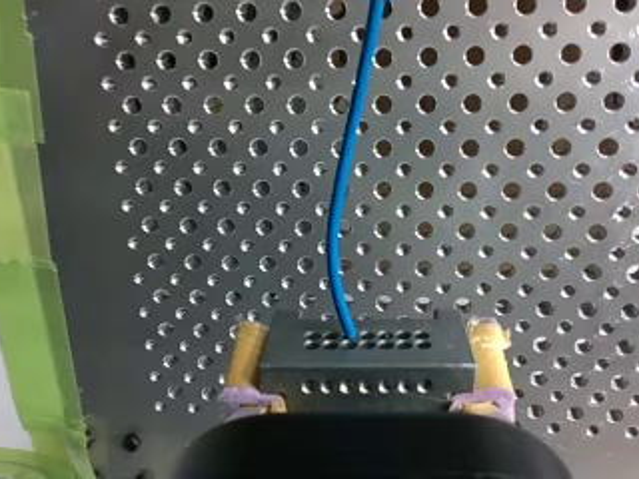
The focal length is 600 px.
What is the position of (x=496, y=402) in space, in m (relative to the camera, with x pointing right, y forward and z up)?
(0.030, 0.101, -0.028)

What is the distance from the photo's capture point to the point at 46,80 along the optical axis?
29.5 centimetres

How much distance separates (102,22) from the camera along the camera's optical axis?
280 mm

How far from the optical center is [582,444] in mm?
302

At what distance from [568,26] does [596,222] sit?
0.283 feet

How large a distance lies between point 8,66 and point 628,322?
12.47 inches

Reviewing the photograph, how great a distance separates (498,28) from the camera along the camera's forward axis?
251 millimetres

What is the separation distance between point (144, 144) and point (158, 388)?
0.447ft

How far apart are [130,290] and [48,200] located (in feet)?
0.20

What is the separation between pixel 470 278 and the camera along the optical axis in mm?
289

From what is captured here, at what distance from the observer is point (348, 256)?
297mm

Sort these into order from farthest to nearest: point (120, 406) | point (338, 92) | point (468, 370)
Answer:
point (120, 406)
point (338, 92)
point (468, 370)

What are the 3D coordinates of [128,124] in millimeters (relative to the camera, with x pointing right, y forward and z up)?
(-90, 295, 54)

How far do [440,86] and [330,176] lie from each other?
64 millimetres

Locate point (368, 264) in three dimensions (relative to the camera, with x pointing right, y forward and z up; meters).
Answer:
(0.024, 0.296, -0.012)

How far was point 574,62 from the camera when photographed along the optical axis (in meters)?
0.25

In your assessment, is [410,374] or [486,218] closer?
[410,374]

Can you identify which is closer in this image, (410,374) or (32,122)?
(410,374)

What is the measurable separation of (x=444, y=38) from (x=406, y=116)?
0.04 meters

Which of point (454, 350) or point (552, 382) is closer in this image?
point (454, 350)

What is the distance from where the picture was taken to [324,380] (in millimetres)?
102

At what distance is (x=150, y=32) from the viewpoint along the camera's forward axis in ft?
0.91

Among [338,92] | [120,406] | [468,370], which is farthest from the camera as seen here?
[120,406]
